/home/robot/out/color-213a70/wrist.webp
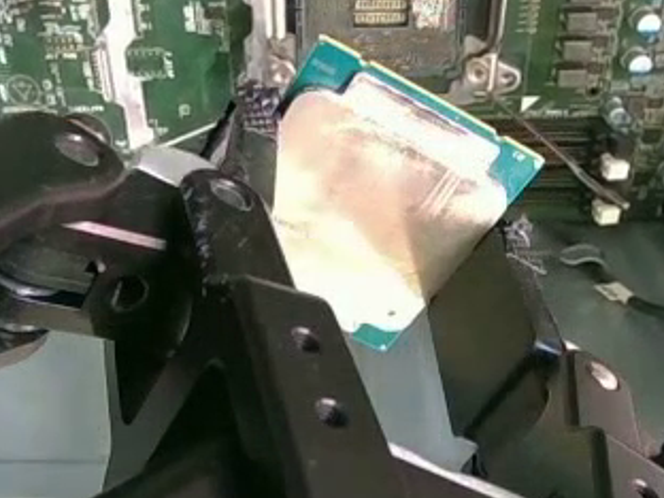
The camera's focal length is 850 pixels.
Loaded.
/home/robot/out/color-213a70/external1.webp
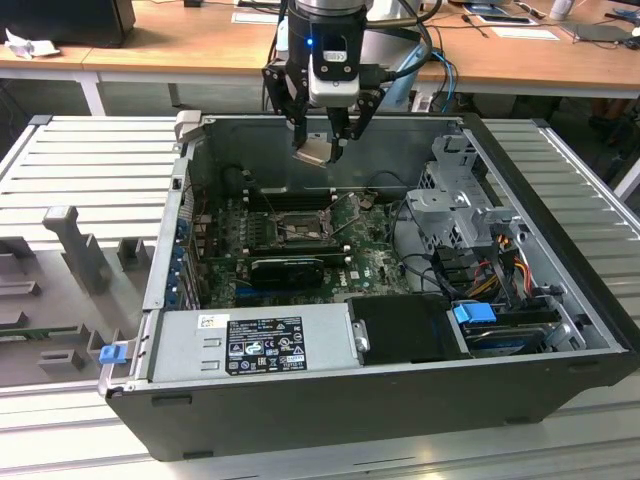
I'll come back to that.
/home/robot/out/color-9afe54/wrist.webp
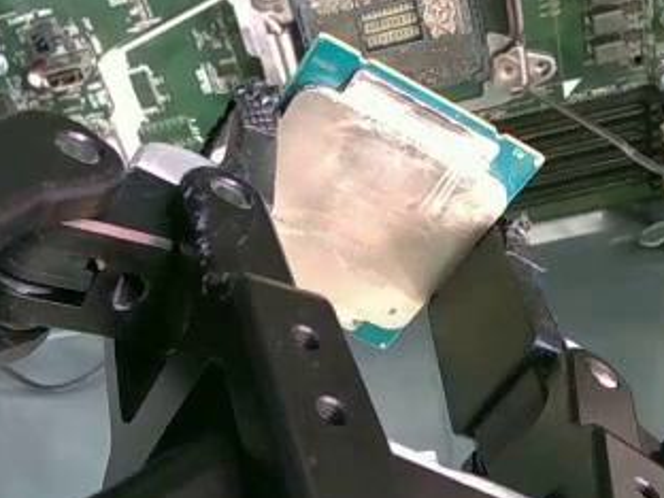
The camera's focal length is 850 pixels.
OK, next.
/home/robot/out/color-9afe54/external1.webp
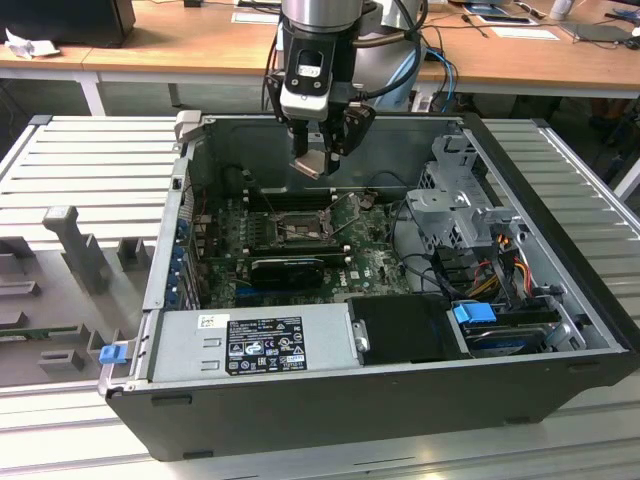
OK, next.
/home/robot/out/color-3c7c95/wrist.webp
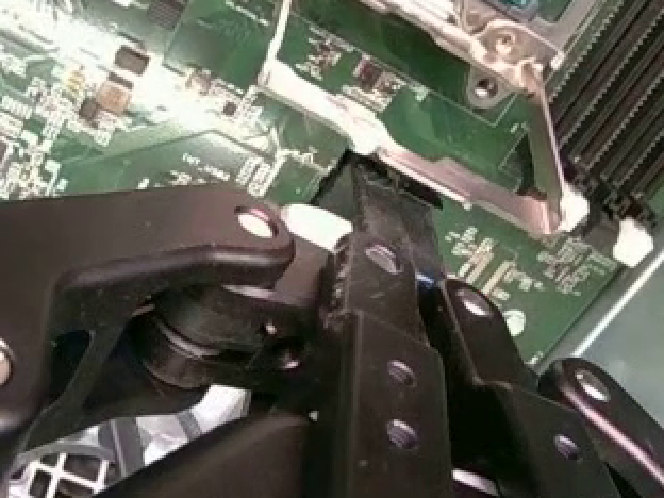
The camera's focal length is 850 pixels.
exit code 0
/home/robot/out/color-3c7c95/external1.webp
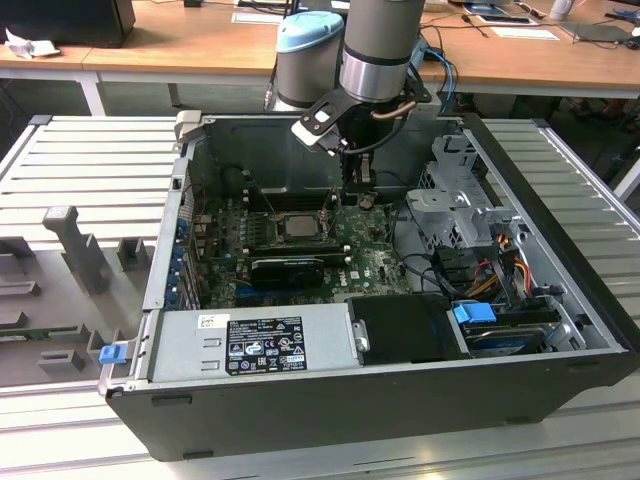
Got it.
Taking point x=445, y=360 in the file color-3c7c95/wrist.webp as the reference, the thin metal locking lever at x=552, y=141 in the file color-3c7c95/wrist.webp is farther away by 3.4 inches.
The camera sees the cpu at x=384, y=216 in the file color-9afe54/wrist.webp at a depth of 5.8 inches.
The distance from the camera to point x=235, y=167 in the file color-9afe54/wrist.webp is 5.1 inches.
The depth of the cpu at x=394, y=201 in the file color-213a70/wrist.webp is 5.6 inches.
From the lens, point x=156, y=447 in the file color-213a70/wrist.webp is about 3.9 inches away.
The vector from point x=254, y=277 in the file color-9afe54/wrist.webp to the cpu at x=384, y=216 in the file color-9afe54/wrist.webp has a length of 2.2 inches.
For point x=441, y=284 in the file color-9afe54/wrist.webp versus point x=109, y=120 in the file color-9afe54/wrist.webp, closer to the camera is point x=441, y=284 in the file color-9afe54/wrist.webp.
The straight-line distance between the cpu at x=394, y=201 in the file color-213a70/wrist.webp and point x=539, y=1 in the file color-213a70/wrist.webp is 7.0 inches.
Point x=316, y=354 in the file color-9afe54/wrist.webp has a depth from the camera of 3.4 inches.
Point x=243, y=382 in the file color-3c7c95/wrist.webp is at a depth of 4.4 inches.
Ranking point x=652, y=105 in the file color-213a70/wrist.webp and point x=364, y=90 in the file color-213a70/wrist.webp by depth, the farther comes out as point x=652, y=105 in the file color-213a70/wrist.webp.
